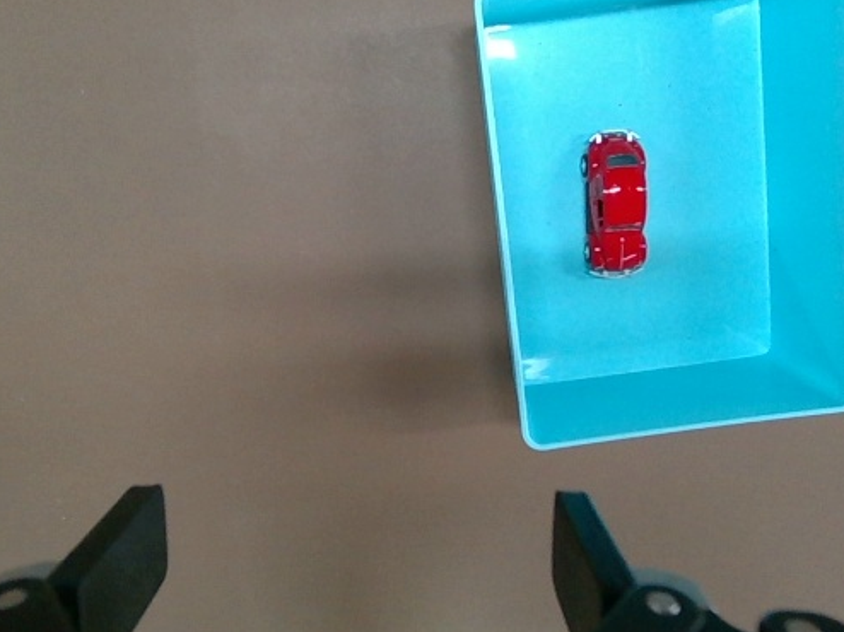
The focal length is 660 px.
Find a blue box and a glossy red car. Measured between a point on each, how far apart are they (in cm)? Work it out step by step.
Blue box: at (718, 52), depth ≈ 51.2 cm
Glossy red car: at (612, 166), depth ≈ 49.3 cm
Gap across the image ≈ 12.9 cm
Depth gap = 51.2 − 49.3 = 1.9 cm
Total distance = √(gap across the image² + depth gap²) = √(12.9² + 1.9²) = 13.0 cm
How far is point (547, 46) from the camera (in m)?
0.512
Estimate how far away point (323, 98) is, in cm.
52.0
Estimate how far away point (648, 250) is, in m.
0.542
